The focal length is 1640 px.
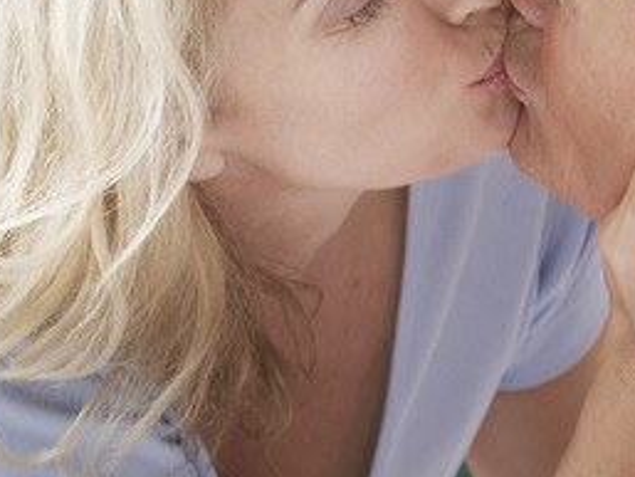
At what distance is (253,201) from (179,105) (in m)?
0.23

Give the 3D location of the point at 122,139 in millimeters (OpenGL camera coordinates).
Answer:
(-130, 66, -1086)

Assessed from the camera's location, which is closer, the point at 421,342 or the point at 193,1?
the point at 193,1

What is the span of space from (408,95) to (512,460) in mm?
655

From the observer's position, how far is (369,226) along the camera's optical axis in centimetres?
144

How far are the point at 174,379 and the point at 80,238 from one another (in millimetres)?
124

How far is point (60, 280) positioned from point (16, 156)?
89 millimetres

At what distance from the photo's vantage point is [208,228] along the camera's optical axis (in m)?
1.21

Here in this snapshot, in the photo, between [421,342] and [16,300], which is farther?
[421,342]

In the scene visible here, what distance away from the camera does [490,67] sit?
1.17 metres

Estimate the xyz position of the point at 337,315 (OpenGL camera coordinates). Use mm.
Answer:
(17, -66, -1424)

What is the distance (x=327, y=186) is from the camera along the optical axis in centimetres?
120

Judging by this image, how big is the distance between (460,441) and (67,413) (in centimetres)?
46

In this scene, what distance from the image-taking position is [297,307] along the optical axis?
1.34 m

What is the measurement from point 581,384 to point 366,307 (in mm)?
306

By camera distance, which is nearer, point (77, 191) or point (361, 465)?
point (77, 191)

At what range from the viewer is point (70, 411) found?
1.13 meters

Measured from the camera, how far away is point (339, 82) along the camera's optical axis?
3.63 feet

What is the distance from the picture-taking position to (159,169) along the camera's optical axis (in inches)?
43.7

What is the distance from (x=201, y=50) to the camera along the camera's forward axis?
3.61 ft

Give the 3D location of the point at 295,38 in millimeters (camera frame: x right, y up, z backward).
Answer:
(-15, 135, -1109)
